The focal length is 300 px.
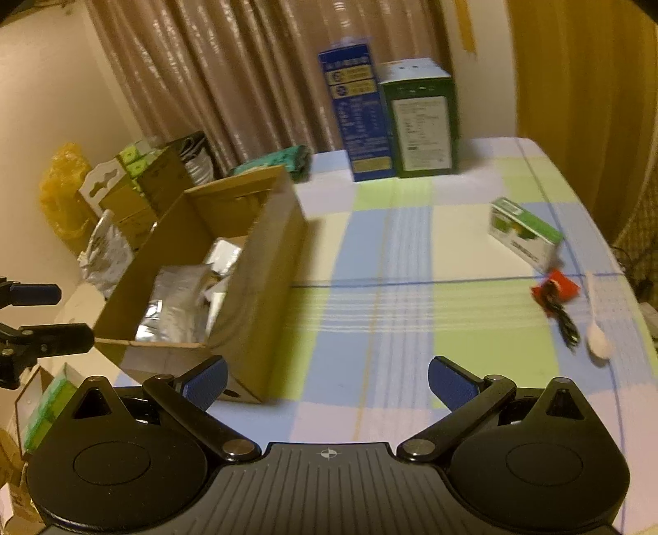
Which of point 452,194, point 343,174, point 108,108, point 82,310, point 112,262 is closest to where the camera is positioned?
point 452,194

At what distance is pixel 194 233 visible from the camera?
1.791 feet

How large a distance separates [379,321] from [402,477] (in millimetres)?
337

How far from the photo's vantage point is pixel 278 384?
356mm

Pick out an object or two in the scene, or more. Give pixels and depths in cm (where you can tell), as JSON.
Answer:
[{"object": "small green-and-white box", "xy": [524, 234], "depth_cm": 35.1}, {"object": "open cardboard box", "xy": [263, 263], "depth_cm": 37.4}, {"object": "tall blue carton", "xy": [358, 111], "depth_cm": 49.8}, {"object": "green carton", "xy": [424, 123], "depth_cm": 48.5}, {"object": "white spoon", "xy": [596, 329]}, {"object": "red tag", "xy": [565, 284], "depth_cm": 30.9}]

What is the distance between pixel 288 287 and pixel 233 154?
4.886ft

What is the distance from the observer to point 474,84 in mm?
841

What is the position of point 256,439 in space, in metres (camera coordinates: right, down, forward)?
(-0.081, 0.175, 0.314)

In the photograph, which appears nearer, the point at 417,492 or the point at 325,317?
the point at 417,492

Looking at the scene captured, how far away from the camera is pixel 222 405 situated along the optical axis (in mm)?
353

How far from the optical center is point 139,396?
2.92 inches

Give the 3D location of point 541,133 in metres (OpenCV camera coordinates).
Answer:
(0.537, -0.382, 0.567)

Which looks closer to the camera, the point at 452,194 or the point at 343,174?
the point at 452,194

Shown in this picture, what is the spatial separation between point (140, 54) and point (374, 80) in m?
1.721

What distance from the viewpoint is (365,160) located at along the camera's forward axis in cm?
57.5

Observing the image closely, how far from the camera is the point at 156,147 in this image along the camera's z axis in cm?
126.1

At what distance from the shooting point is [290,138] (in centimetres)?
153.5

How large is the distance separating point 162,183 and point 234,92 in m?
0.659
